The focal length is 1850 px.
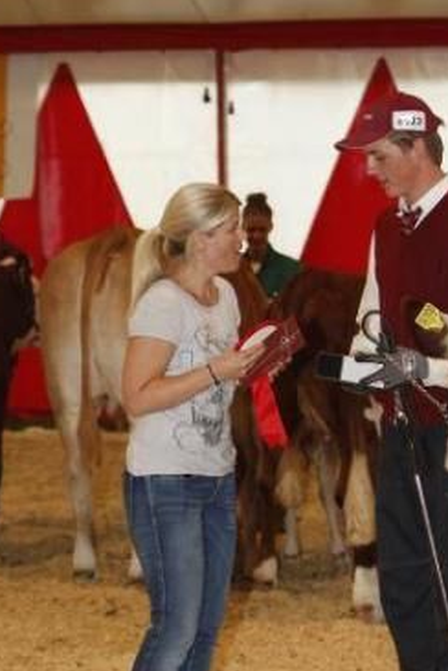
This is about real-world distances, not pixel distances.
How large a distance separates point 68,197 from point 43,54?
3.64ft

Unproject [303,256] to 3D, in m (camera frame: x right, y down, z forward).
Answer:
(0.60, -0.59, 13.86)

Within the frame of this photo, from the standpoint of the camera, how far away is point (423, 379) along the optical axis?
438 centimetres

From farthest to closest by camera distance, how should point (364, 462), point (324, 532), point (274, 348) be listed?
point (324, 532), point (364, 462), point (274, 348)

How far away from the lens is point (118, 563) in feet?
29.6

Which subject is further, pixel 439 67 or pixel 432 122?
pixel 439 67

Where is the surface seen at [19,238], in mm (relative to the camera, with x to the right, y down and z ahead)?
(-1586, -754, 14425)

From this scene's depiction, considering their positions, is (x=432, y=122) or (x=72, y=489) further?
(x=72, y=489)

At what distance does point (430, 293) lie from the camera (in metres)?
4.91

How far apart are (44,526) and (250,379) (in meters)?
5.51

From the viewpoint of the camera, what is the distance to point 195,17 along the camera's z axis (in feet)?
45.7

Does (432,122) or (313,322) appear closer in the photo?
(432,122)

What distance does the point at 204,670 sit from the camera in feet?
17.1

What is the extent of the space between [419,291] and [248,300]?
3.30 meters

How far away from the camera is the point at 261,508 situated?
27.2ft

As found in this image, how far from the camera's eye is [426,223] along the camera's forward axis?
4.92m

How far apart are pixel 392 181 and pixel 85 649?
2.84m

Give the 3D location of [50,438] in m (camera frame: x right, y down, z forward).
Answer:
(-1.31, 0.78, 14.07)

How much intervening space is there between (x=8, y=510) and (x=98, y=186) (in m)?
4.10

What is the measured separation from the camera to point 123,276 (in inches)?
334

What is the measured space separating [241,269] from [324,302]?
44 cm

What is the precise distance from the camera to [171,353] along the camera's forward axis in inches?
196

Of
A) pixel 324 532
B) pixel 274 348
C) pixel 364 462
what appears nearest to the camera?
pixel 274 348
